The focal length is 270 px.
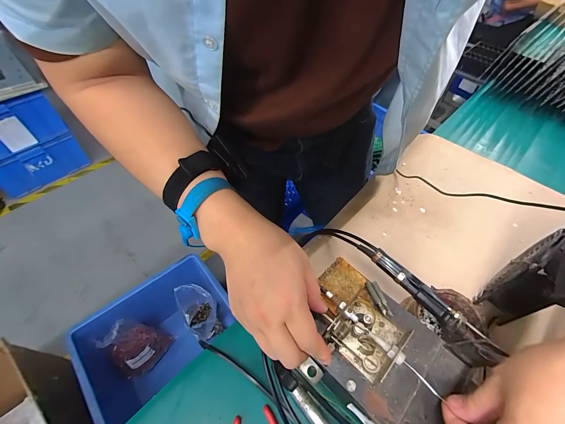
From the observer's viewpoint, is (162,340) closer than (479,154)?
No

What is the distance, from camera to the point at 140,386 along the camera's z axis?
0.881m

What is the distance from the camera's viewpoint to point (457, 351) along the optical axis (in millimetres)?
275

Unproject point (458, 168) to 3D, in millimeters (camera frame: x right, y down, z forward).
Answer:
(365, -90, 566)

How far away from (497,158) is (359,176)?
288 mm

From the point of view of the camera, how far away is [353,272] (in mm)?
330

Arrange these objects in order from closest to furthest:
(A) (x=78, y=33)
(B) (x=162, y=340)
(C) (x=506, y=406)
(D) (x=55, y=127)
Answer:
(C) (x=506, y=406) → (A) (x=78, y=33) → (B) (x=162, y=340) → (D) (x=55, y=127)

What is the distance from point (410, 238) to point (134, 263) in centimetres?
115.5

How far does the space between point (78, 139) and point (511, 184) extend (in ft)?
5.802

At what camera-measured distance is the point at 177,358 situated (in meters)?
0.990

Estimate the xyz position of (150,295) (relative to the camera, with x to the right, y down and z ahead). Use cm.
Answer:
(-45.4, 29.0, 93.2)

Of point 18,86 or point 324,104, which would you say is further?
point 18,86

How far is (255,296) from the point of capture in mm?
238

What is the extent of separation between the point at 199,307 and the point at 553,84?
4.083ft

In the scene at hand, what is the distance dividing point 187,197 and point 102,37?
164 mm

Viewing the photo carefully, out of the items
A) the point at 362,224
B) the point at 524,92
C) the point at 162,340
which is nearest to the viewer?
the point at 362,224

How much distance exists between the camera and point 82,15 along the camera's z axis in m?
0.222

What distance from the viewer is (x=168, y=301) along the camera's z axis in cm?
100.2

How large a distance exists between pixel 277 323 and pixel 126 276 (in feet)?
3.774

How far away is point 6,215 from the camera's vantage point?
1349 mm

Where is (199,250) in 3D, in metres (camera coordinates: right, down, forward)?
(-0.383, 0.180, 1.253)

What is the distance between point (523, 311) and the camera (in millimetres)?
341

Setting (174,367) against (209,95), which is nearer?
(209,95)
